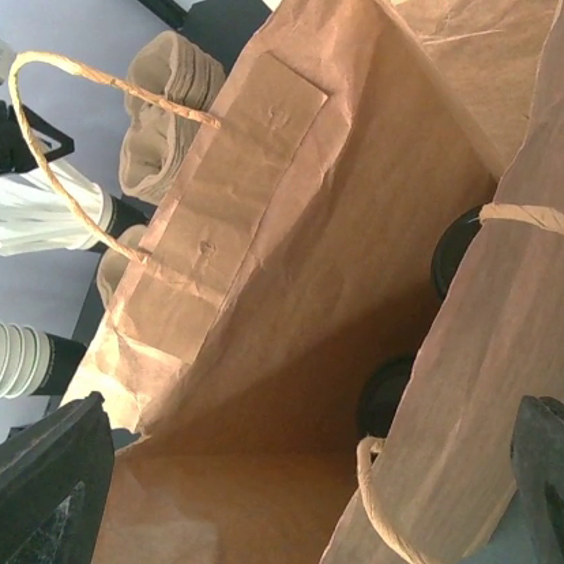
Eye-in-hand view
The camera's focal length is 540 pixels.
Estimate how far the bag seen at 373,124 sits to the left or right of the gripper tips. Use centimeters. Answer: 3.6 cm right
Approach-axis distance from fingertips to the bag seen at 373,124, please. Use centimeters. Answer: approx. 22.7 cm
